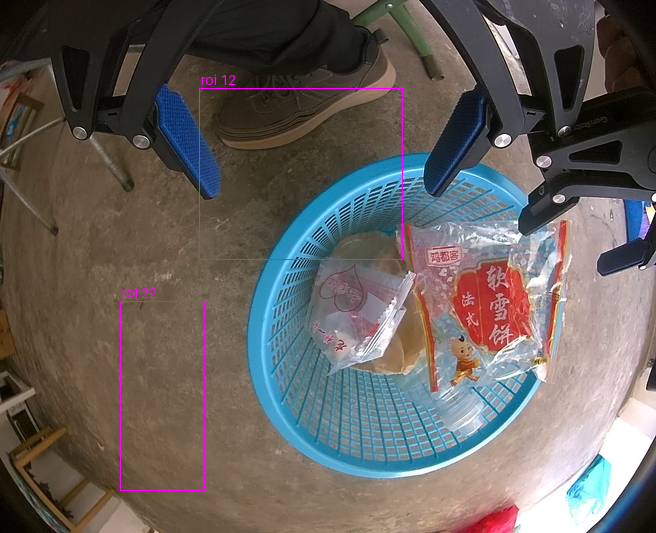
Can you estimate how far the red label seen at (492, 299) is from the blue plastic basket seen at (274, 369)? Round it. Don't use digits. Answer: sixteen centimetres
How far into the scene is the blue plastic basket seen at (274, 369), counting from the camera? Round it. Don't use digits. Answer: sixteen centimetres
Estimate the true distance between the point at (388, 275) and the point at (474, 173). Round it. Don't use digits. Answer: nine centimetres
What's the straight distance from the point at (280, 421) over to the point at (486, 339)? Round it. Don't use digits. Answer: sixteen centimetres
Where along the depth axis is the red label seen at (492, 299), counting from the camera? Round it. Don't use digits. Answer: fourteen centimetres
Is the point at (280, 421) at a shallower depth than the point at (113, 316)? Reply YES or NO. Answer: YES
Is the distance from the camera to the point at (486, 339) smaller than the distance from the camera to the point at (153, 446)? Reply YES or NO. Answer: YES
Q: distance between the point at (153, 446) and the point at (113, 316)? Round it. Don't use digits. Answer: thirty-five centimetres
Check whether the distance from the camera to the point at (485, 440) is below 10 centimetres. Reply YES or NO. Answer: NO
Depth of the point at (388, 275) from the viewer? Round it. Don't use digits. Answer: seventeen centimetres
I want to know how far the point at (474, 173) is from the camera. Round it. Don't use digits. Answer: fourteen centimetres
